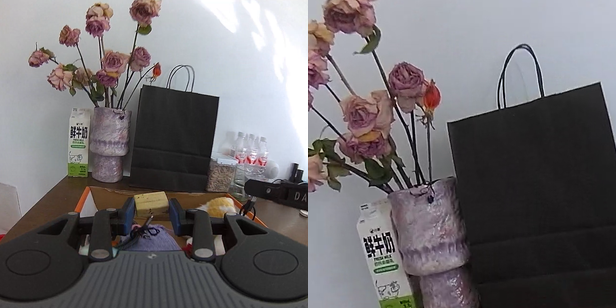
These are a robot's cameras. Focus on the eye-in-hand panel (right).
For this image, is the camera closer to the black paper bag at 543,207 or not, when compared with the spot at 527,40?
yes
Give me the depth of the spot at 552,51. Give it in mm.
616 mm
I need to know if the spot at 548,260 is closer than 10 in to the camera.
no
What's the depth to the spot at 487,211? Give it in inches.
22.2 in
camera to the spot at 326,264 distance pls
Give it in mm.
840 mm
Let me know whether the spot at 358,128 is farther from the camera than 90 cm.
no
